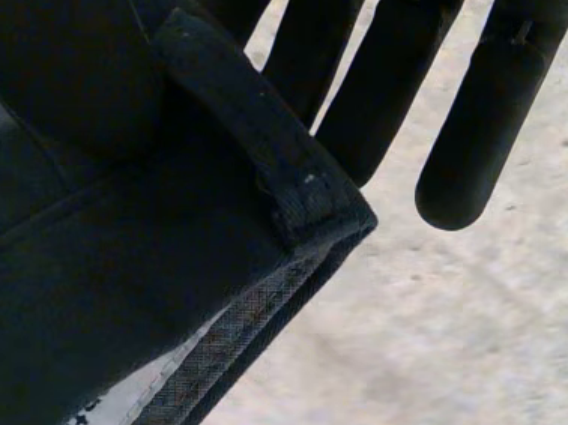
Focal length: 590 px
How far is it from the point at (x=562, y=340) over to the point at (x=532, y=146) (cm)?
18.1cm.
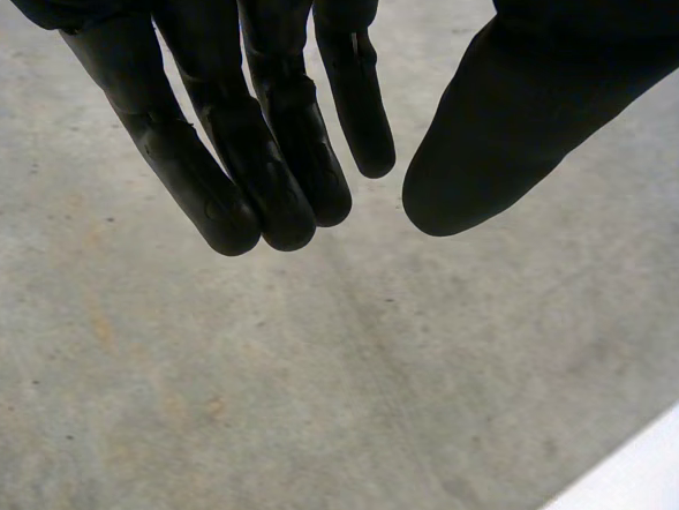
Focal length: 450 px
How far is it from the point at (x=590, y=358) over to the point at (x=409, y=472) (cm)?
39.7cm.
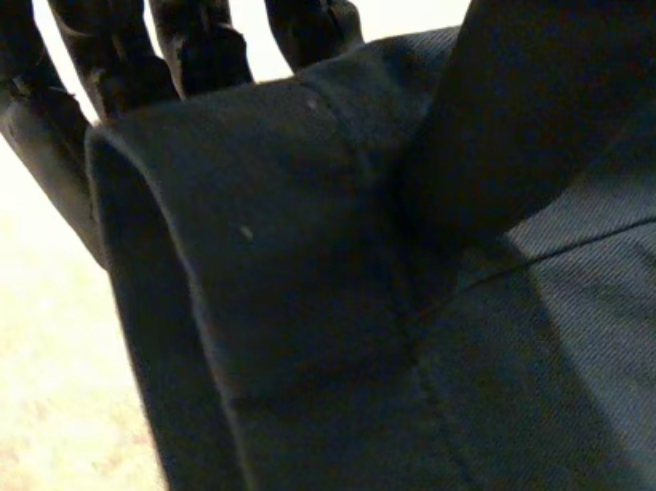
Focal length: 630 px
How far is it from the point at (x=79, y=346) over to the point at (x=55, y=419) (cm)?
5.1cm.
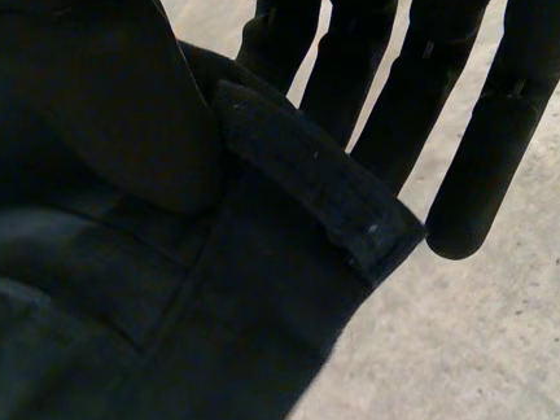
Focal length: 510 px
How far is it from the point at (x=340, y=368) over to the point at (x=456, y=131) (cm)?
34.4cm.
